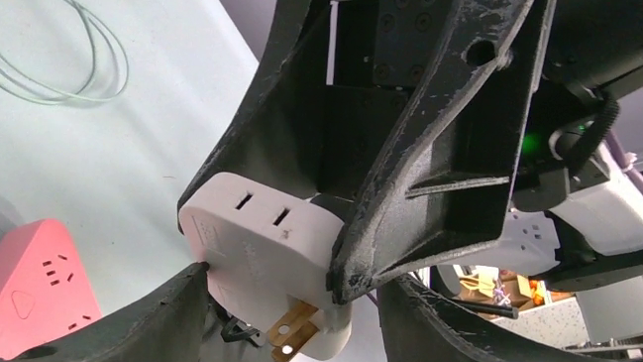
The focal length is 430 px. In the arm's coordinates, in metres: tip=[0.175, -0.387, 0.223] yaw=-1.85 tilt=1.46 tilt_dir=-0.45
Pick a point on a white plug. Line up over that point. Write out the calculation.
White plug: at (263, 235)
Spot straight below the gripper: (291, 271)
Gap right in the image ≈ -0.035 m
Gap up in the image ≈ -0.005 m (as if seen from straight overhead; perspective puts the point's pixel above the landing spot)
Image right, in the arm's axes = (cos(yaw), sin(yaw)) = (cos(-1.85), sin(-1.85)) = (-0.276, -0.961)
Image up, in the arm's axes = (-sin(yaw), cos(yaw)) = (0.961, -0.276)
Move = gap right * image right + gap up * image up = -0.035 * (-0.276, -0.961) + (-0.005) * (0.961, -0.276) = (0.005, 0.035) m
Goal = tip + move = (0.175, -0.387) + (0.005, 0.035) = (0.180, -0.352) m
Distance to move = sqrt(0.005^2 + 0.035^2) = 0.035 m
Lined up already (within 0.02 m)? 0.035 >= 0.02, so no
